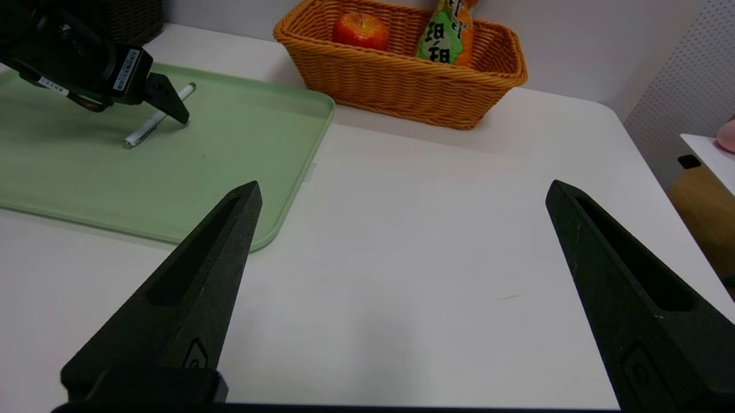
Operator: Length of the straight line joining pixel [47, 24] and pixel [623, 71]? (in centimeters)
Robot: Approximately 68.7 centimeters.
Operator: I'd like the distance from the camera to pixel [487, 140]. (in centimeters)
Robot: Looks like 47.0 centimeters.
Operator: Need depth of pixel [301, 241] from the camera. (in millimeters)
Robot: It's about 313 millimeters away.
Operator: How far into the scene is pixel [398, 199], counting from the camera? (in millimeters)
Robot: Looks like 369 millimeters.
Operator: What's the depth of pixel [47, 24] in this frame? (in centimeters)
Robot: The camera is 28.0 centimeters from pixel [47, 24].
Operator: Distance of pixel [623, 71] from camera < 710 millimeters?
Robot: yes
